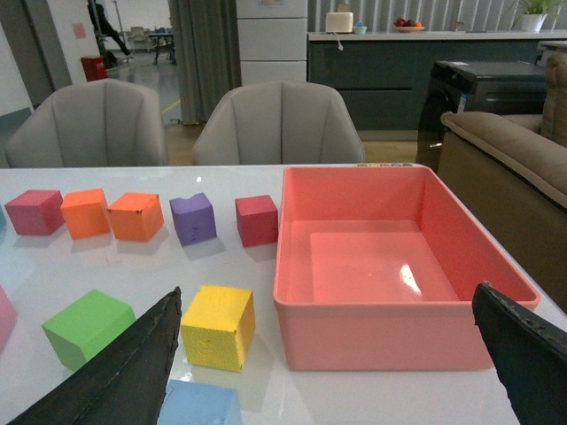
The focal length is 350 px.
Seen from the camera, the surface at (182, 201) lies at a depth of 23.1 inches.
Checking the blue block @ (199, 405) against the surface at (51, 234), the one with less depth is the blue block @ (199, 405).
The surface at (308, 374) lies at roughly 14.7 inches from the camera.
Of the surface at (153, 267) and the surface at (518, 397), the one in front from the camera's view is the surface at (518, 397).
The distance of the surface at (93, 267) from the blue block @ (199, 405) is about 13.8 inches.
Judging by eye, the surface at (330, 403) is 13.7 inches from the camera.
